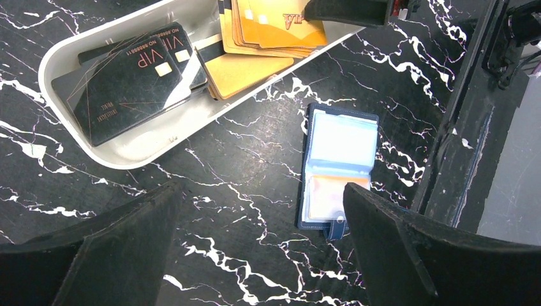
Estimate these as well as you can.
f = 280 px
Hooking the white tray at pixel (138, 146) and towing it rightward across the picture would take it which way, toward the centre or away from the centre?
[A] away from the centre
[B] toward the centre

B

Of the two sideways gaps around the white tray at pixel (138, 146), is the gap to the left border the smaller one?
[A] no
[B] yes

B

